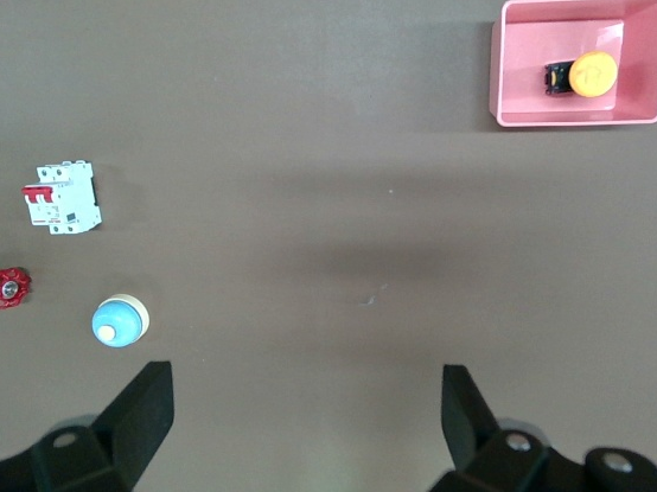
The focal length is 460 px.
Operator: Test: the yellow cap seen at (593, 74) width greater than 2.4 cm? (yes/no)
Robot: yes
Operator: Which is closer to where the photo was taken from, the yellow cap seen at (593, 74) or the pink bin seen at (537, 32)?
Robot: the yellow cap
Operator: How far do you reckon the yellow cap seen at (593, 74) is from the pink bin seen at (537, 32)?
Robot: 9.6 cm
